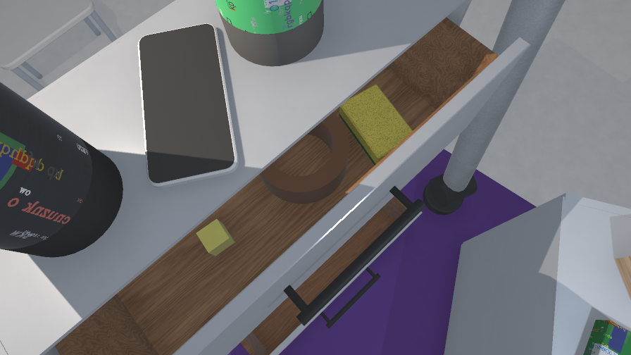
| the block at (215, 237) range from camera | 16.2 inches |
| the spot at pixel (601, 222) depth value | 20.4 inches |
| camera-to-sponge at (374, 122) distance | 17.8 inches |
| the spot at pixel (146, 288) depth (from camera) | 16.6 inches |
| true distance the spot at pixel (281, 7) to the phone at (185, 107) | 4.3 inches |
